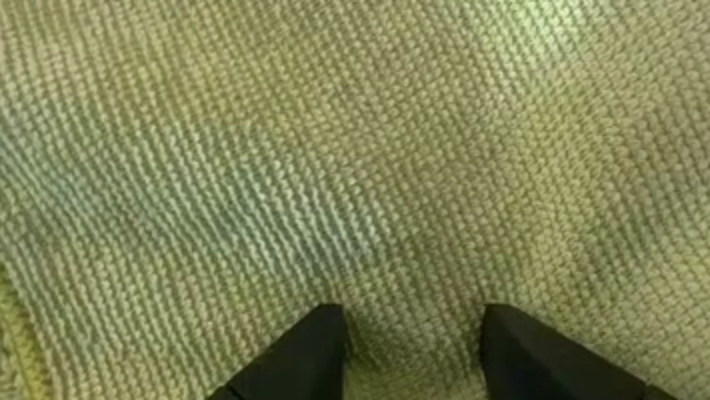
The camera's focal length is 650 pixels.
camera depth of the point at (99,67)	11 cm
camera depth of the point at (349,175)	10 cm
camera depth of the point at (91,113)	11 cm
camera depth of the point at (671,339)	10 cm
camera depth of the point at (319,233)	10 cm
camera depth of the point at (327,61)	11 cm
